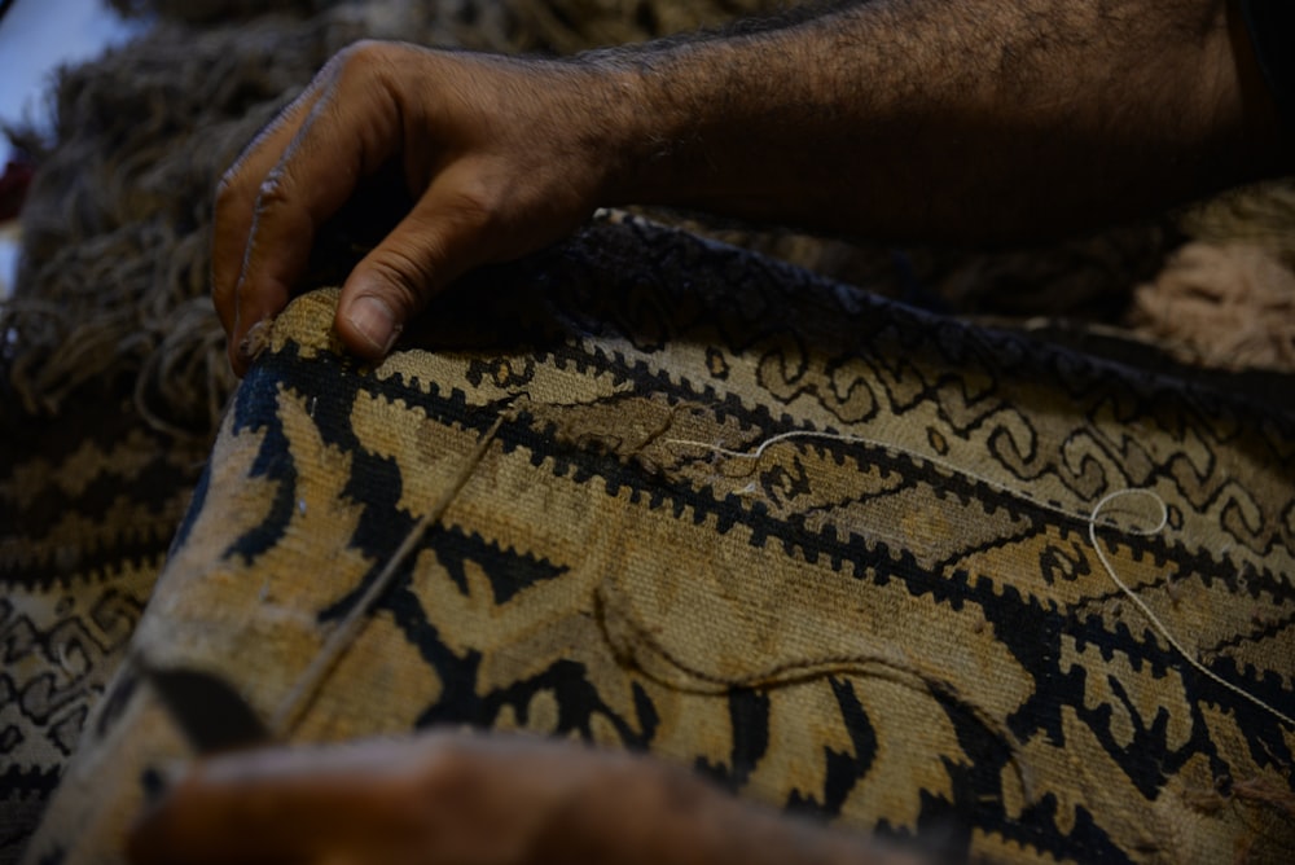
At what distance from the camera does the beige thread at 368,598 appear? (in millimetres) Tell me briefly. From the viewpoint of this photo, the beige thread at 368,598 is 421 mm away.
